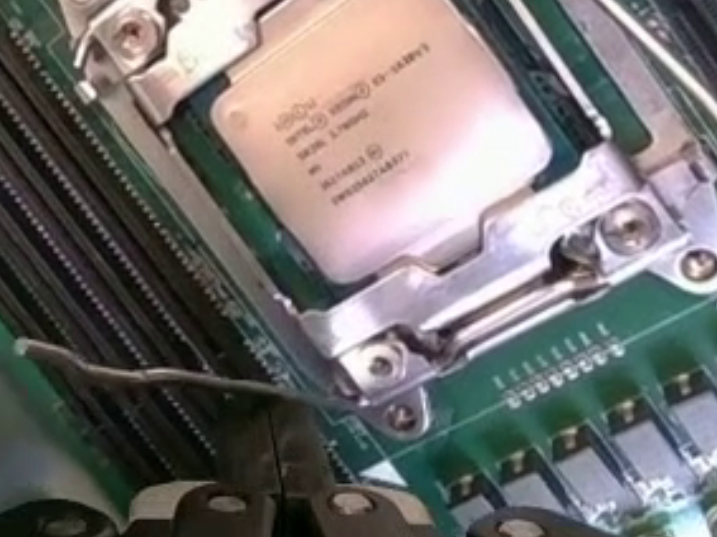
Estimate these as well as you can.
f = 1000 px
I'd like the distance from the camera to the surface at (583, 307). The surface at (583, 307) sits about 17.6 centimetres away.
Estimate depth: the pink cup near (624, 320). This image doesn't seem to have a pink cup in it.
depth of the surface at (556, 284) That's 16.9 centimetres.
